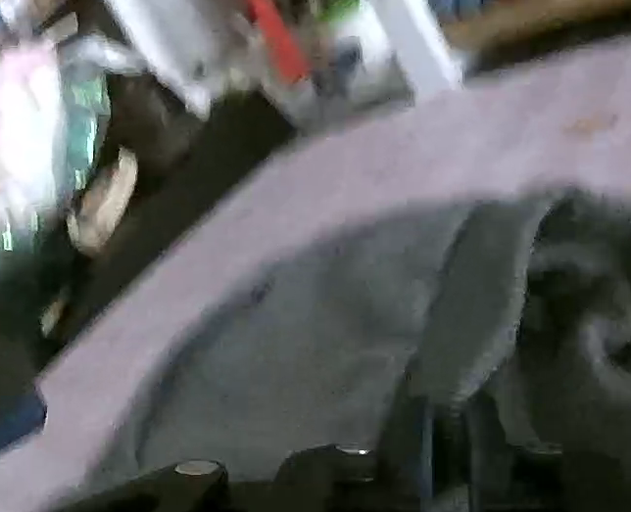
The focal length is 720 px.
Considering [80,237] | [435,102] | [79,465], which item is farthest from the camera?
[80,237]

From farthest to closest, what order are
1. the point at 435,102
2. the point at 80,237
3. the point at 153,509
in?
the point at 80,237, the point at 435,102, the point at 153,509

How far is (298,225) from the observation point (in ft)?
1.683

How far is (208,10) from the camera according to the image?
3.202ft

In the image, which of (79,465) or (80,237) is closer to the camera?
(79,465)

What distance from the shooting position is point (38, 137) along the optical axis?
67.9 centimetres

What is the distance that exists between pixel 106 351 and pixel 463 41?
1.280 ft

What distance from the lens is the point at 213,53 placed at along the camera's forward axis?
953 millimetres

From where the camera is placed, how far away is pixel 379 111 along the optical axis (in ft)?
2.159

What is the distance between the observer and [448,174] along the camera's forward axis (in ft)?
1.464

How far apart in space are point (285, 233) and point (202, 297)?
74 millimetres

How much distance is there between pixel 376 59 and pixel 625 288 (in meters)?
0.556

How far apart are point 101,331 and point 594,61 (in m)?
0.424

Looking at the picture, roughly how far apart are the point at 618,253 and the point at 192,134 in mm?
577

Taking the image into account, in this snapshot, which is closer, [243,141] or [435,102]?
[435,102]

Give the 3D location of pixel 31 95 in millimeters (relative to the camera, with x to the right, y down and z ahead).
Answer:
(-288, -156, 684)

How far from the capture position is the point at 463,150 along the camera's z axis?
0.464m

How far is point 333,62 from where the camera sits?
0.736 meters

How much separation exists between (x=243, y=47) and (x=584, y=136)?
558mm

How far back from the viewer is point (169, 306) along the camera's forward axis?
0.516 metres

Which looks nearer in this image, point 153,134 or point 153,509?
point 153,509

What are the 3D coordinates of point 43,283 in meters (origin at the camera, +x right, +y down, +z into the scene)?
(-0.254, 0.026, 0.649)

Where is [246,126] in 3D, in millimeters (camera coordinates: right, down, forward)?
(-73, -132, 750)
